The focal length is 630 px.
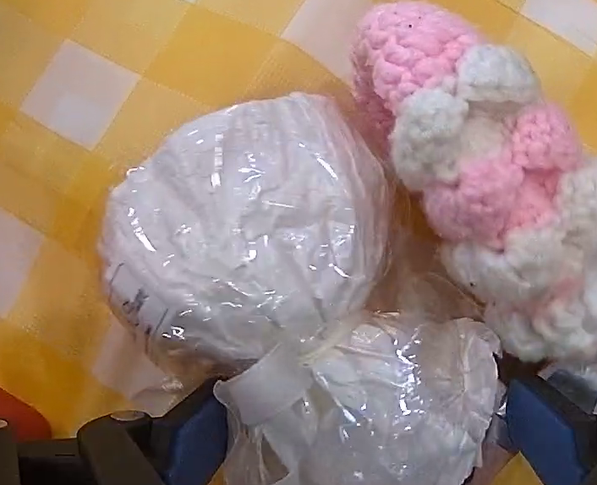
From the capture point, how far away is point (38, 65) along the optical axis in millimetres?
253

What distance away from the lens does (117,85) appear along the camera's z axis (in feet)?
0.83

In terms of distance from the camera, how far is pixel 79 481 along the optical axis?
93 millimetres

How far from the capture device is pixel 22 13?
10.01 inches

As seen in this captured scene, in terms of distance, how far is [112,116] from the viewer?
25.1cm

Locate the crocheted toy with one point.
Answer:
[498,171]

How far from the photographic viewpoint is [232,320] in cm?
14.1
